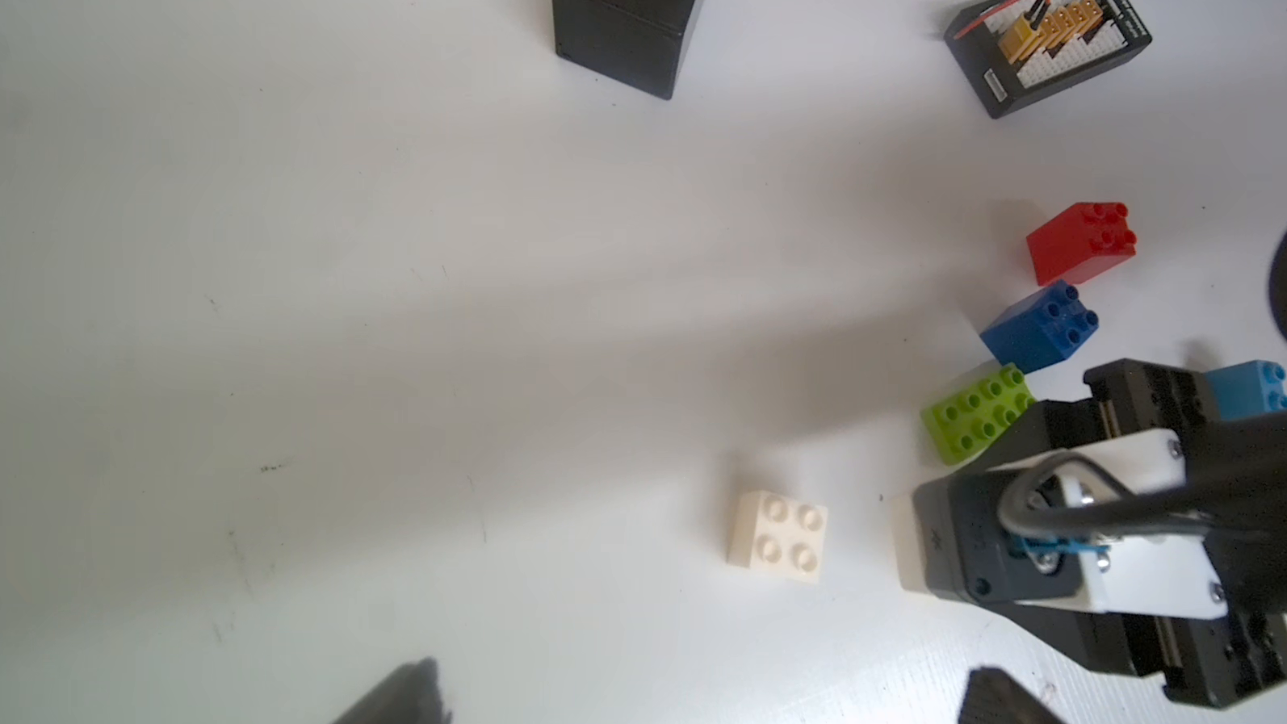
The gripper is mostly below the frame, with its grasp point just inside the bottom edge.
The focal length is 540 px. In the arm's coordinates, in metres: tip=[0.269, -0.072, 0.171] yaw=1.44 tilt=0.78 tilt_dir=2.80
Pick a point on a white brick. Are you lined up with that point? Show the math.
White brick: at (778, 537)
Spot straight below the gripper: (633, 609)
Offset right in the image ≈ 0.056 m
Offset up in the image ≈ 0.029 m
Image right, in the arm's axes = (cos(yaw), sin(yaw)) = (cos(1.44), sin(1.44)) = (0.130, 0.991)
Image up, in the arm's axes = (-sin(yaw), cos(yaw)) = (-0.991, 0.130)
Move = offset right × image right + offset up × image up = 0.056 × (0.130, 0.991) + 0.029 × (-0.991, 0.130) = (-0.021, 0.059) m
Goal = tip + move = (0.269, -0.072) + (-0.021, 0.059) = (0.248, -0.013) m
Length of the move = √((-0.021)² + 0.059²) = 0.063 m
Lined up (within 0.02 m)? 0.063 ≥ 0.02, so no
